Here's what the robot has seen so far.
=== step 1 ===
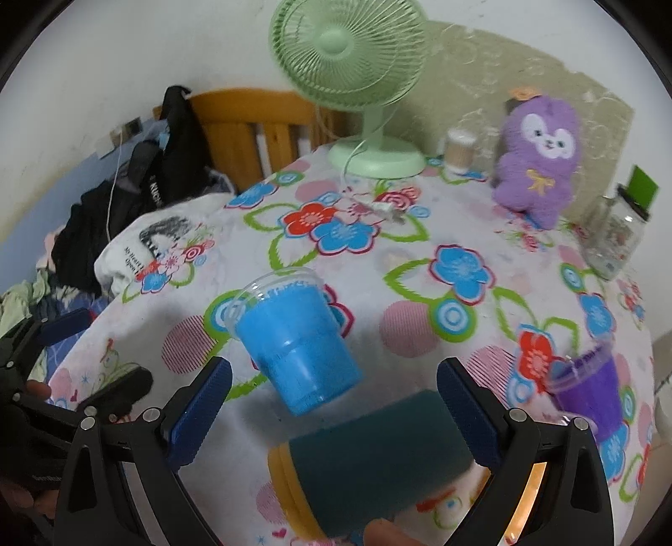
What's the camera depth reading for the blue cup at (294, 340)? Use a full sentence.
The estimated depth of the blue cup at (294, 340) from the camera is 14.3 cm.

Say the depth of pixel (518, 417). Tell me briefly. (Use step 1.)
The camera sees pixel (518, 417) at a depth of 6.2 cm.

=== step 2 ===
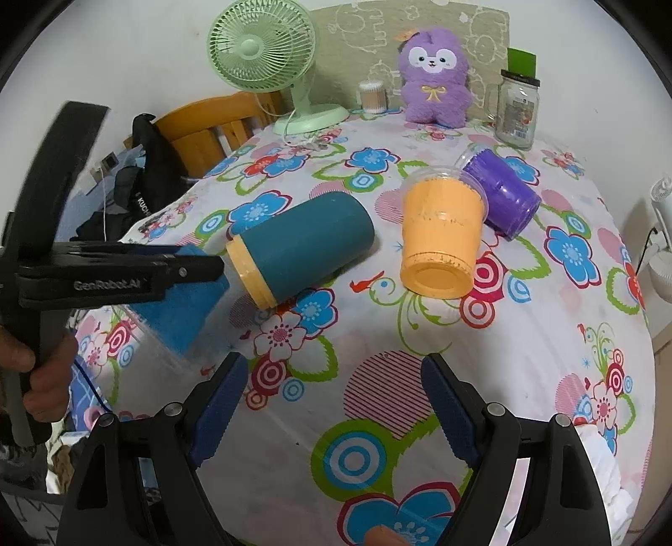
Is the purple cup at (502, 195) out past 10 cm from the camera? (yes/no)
Yes

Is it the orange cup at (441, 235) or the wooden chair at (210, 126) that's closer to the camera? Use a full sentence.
Depth-wise, of the orange cup at (441, 235) and the wooden chair at (210, 126), the nearer is the orange cup.

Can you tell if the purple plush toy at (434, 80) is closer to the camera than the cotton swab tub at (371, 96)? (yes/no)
Yes

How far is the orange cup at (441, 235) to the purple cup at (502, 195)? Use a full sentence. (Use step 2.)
Measured point to point, the orange cup at (441, 235) and the purple cup at (502, 195) are 9.6 cm apart.

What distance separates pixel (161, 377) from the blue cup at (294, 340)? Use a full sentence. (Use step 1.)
The straight-line distance between pixel (161, 377) and the blue cup at (294, 340) is 14.7 cm.

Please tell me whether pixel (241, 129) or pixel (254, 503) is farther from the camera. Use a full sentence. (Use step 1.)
Between pixel (254, 503) and pixel (241, 129), the one that lies farther from the camera is pixel (241, 129).

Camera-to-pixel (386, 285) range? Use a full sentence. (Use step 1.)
From where the picture was taken, pixel (386, 285) is about 24.1 cm away.

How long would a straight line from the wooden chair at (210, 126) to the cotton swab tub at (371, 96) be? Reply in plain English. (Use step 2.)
Straight-line distance, the wooden chair at (210, 126) to the cotton swab tub at (371, 96): 54.2 cm.

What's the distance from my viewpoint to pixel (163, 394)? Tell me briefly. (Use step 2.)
The picture puts pixel (163, 394) at a depth of 17.6 cm.

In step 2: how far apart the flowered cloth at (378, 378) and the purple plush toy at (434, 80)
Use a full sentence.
From the flowered cloth at (378, 378) to the purple plush toy at (434, 80) it is 48.4 cm.

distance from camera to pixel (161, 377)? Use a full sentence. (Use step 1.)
The estimated depth of pixel (161, 377) from the camera is 18.4 cm.

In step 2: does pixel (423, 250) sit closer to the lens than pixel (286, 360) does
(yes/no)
Yes

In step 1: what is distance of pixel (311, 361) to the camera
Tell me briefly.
The range from the camera to pixel (311, 361) is 14.1 cm.

